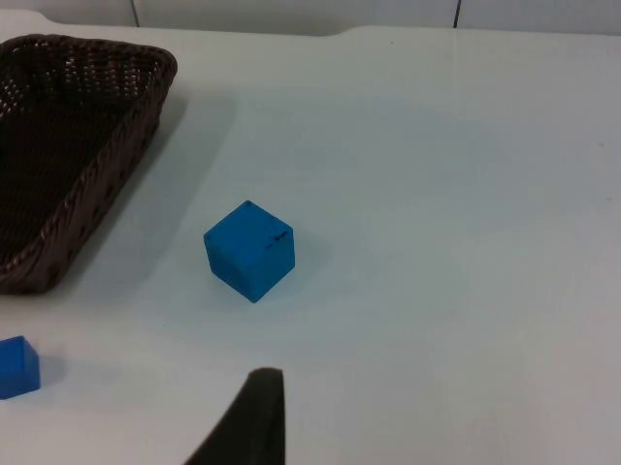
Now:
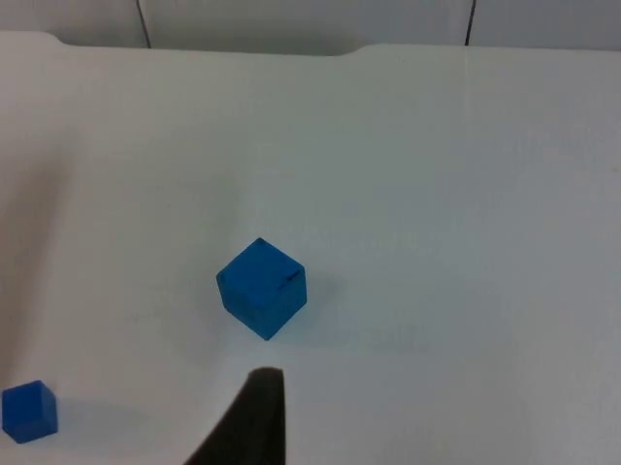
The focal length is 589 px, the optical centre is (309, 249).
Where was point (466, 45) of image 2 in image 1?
[454, 27]
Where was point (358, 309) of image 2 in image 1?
[346, 273]
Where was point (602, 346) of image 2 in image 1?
[587, 308]
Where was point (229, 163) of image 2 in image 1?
[218, 135]
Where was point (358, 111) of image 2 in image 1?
[347, 88]
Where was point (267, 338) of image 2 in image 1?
[254, 300]
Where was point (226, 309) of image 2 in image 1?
[213, 270]
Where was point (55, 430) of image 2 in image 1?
[38, 387]
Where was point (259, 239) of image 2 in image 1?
[247, 202]
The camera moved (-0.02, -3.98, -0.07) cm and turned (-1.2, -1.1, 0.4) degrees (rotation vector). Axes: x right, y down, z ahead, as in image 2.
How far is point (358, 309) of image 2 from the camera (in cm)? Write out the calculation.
Same point in image 1: (346, 273)
Lens distortion: small
With the camera's turn undone = (346, 273) rotated by (1.2, 1.1, -0.4) degrees = (357, 260)
Shift in y = 260 - 309 = -49 px
Pixels from centre = 260 - 249 = 11 px
Depth = (focal length * move down - pixels from centre * move ahead) / shift = (589 * (-3.98) - 11 * (-0.07)) / (-49) = (-2344.22 - (-0.77)) / (-49) = -2343.45 / (-49) = 47.8 cm
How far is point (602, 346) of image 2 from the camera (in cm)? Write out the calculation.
Same point in image 1: (587, 308)
Lens distortion: small
With the camera's turn undone = (587, 308) rotated by (1.2, 1.1, -0.4) degrees = (601, 294)
Shift in y = 294 - 346 = -52 px
Pixels from centre = 294 - 249 = 45 px
Depth = (focal length * move down - pixels from centre * move ahead) / shift = (589 * (-3.98) - 45 * (-0.07)) / (-52) = (-2344.22 - (-3.15)) / (-52) = -2341.07 / (-52) = 45.0 cm
